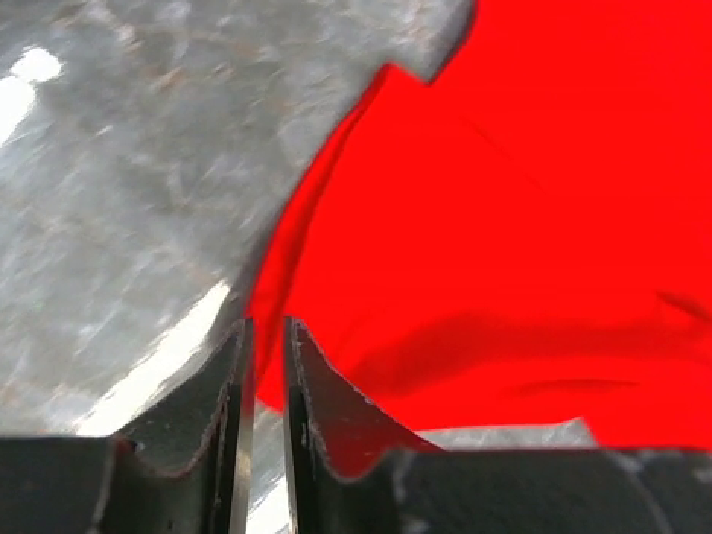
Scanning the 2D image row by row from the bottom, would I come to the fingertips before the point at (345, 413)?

No

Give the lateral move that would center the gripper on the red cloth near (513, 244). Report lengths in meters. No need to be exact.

Right 0.10 meters

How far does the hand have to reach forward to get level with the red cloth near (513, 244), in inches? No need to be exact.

Approximately 3 inches

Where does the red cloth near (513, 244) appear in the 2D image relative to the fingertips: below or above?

Above

